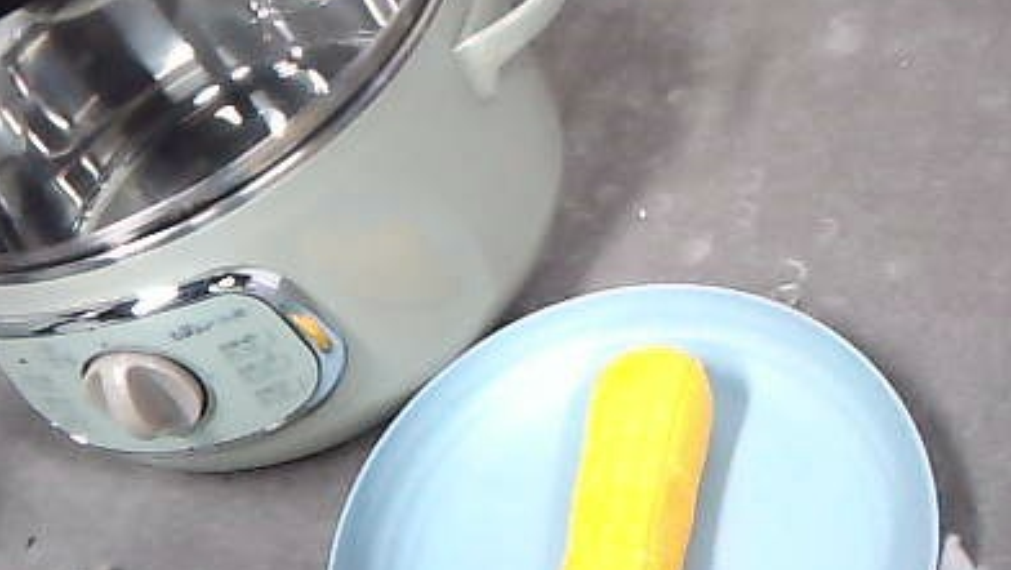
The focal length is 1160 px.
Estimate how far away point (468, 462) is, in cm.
42.5
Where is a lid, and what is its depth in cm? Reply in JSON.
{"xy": [217, 21], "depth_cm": 51.8}
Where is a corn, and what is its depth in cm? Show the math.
Pixel: (633, 532)
Opposite edges: (568, 533), (687, 555)
Size in the image = sqrt((687 - 568)^2 + (555 - 533)^2) = 121 px
Actual size ≈ 3.8 cm
Distance = focal length * actual size / size in the image = 1160 * 3.8 / 121 = 36.4 cm
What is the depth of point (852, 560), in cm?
35.8
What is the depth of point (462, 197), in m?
0.404
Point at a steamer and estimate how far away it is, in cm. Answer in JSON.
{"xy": [447, 197], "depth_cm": 39.8}
